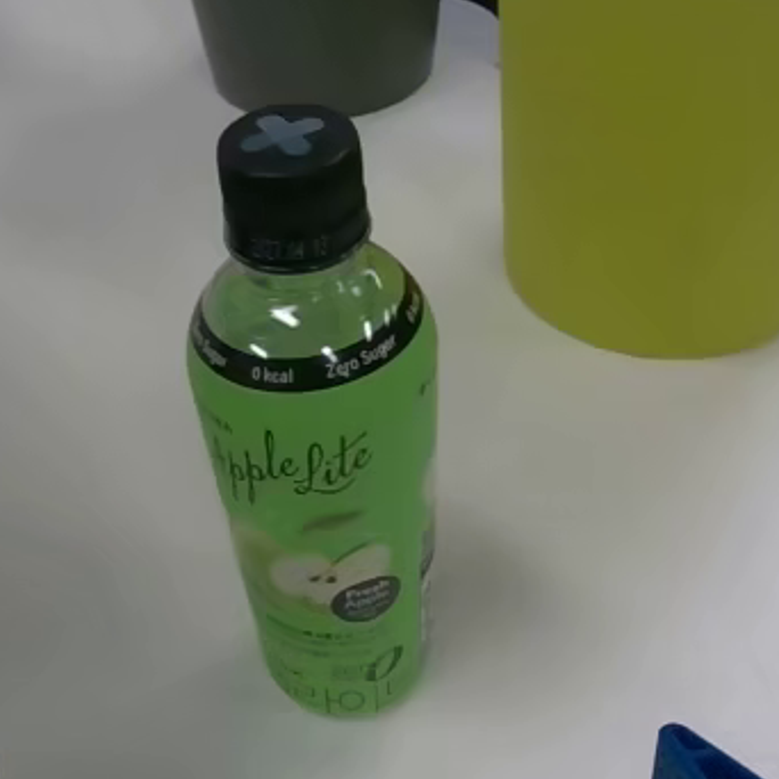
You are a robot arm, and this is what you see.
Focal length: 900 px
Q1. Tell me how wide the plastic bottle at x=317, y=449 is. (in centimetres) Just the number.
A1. 6

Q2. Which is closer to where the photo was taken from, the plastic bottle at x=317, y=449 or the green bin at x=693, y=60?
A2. plastic bottle

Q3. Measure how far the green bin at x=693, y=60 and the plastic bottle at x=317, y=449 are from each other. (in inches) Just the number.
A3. 9

